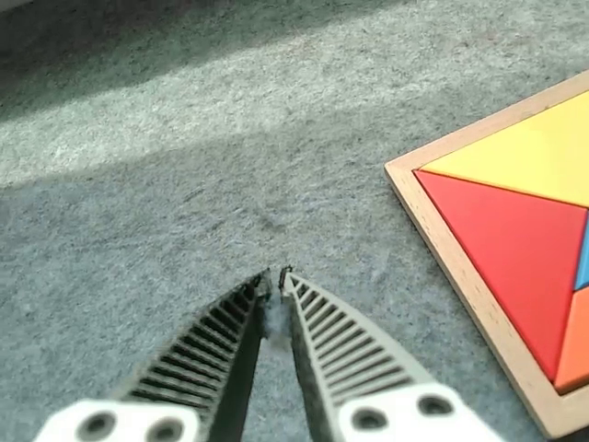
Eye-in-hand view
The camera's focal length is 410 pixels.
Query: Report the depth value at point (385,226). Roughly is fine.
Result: 19 centimetres
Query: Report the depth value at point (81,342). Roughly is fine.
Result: 20 centimetres
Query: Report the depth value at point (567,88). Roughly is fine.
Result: 19 centimetres
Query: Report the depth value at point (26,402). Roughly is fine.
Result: 20 centimetres
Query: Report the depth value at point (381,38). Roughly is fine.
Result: 25 centimetres
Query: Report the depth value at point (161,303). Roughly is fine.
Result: 20 centimetres
